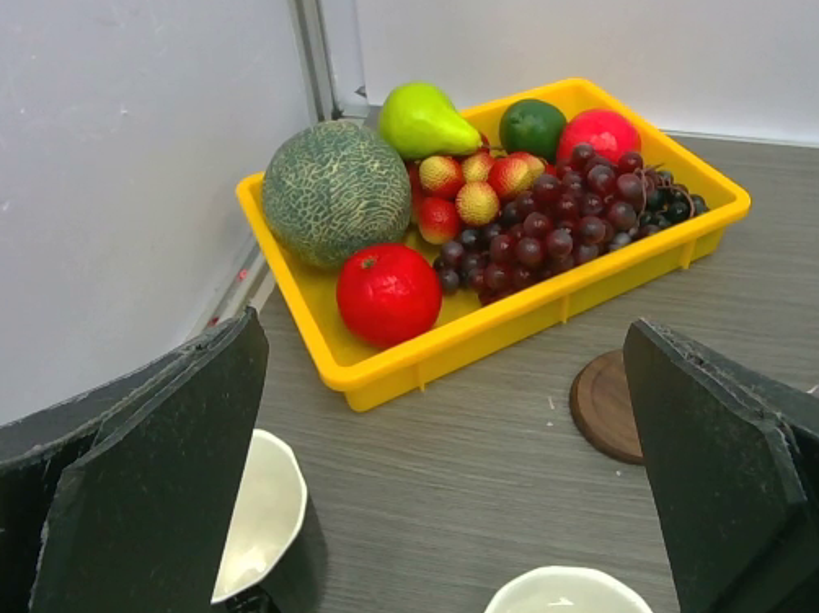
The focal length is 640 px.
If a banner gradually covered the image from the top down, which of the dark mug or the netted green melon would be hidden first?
the netted green melon
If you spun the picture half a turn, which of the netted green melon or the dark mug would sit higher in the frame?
the dark mug
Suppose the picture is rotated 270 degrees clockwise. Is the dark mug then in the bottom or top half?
bottom
